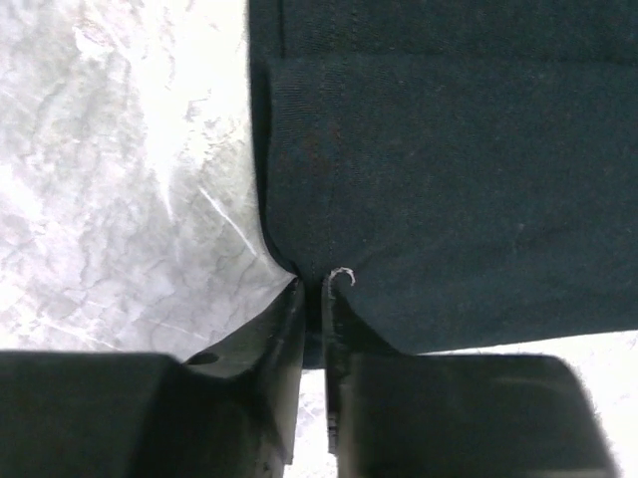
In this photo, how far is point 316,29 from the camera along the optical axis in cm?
11.2

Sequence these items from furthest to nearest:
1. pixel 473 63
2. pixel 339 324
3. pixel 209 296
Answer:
1. pixel 209 296
2. pixel 473 63
3. pixel 339 324

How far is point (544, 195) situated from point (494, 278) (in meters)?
0.037

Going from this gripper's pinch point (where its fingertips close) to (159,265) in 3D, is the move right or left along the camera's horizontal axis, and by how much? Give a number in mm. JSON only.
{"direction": "left", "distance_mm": 53}

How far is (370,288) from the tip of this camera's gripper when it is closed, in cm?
2.2

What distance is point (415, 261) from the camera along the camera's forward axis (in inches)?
5.79

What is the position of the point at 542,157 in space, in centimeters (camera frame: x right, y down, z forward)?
(7.6, -2.8, 13.6)

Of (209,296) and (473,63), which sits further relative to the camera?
(209,296)

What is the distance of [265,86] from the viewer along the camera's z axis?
0.116 meters

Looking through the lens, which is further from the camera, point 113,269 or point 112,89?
point 113,269

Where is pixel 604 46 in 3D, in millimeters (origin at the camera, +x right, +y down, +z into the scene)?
(89, -61, 125)

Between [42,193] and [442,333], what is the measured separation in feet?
0.511

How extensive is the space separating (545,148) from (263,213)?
3.94 inches

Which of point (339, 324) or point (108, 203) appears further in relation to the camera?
point (108, 203)

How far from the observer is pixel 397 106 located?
0.402ft

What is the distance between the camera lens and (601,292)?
17.3 centimetres

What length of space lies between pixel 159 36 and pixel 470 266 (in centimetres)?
12.9

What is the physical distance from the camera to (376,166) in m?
0.130

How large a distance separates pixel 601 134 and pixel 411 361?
0.468 ft

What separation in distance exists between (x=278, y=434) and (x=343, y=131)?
8.7cm

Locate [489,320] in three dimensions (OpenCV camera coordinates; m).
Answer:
(0.071, 0.036, 0.170)

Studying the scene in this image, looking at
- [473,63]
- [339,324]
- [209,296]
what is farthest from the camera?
[209,296]

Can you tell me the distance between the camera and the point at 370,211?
0.136 m

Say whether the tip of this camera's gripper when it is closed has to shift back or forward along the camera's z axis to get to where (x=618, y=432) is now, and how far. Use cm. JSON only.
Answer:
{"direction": "forward", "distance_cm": 10.3}

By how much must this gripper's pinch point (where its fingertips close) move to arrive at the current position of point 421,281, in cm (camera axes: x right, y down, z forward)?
(4.2, -0.1, 0.3)

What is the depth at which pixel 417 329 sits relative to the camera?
0.166m

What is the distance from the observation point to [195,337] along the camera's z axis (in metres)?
0.153
